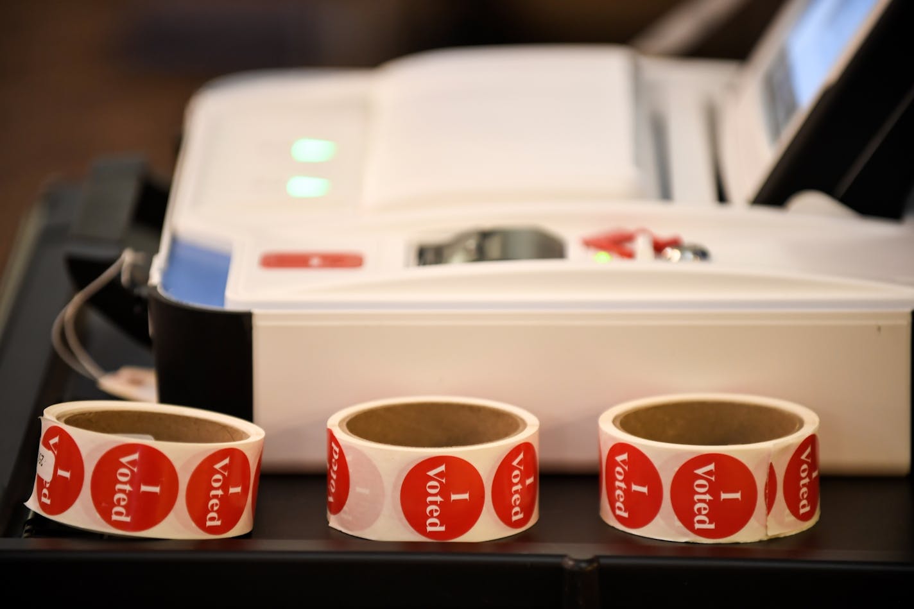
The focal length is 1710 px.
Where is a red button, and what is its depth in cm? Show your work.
Location: (310, 260)
Opposite edges: (260, 260), (361, 260)
Apparent size = 361 - 260 = 101 px
True size ≈ 4.9 cm
Depth = focal length × true size / apparent size = 1710 × 4.9 / 101 = 83.0 cm
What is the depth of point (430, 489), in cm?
72.5
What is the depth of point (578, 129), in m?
0.952
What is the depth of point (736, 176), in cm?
97.6
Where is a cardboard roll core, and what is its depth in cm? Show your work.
Location: (156, 426)
Opposite edges: (61, 417), (248, 435)
Apparent size = √((248 - 61)² + (435 - 417)²) = 188 px
True size ≈ 8.4 cm
Depth = focal length × true size / apparent size = 1710 × 8.4 / 188 = 76.4 cm
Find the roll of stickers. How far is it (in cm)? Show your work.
Location: (148, 470)
Opposite edges: (38, 461), (258, 479)
Apparent size = √((258 - 38)² + (479 - 461)²) = 221 px
True size ≈ 9.3 cm
Depth = focal length × true size / apparent size = 1710 × 9.3 / 221 = 72.0 cm
